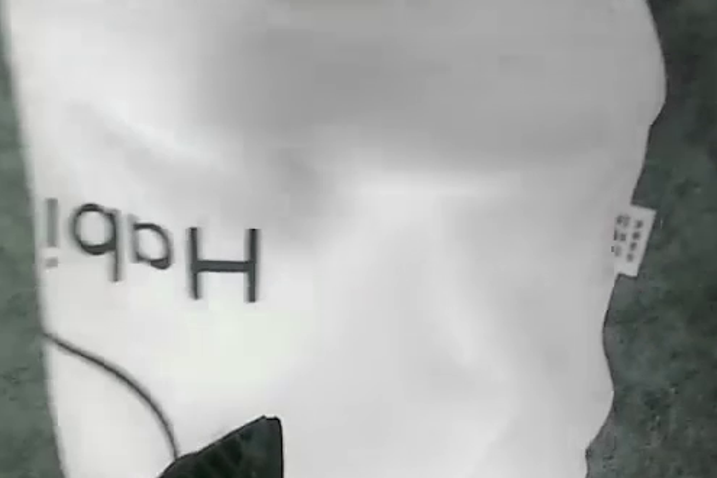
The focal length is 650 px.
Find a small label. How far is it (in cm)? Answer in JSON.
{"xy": [630, 238], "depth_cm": 17.3}
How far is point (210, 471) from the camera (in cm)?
11.3
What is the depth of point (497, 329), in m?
0.17
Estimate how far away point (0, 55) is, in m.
0.17
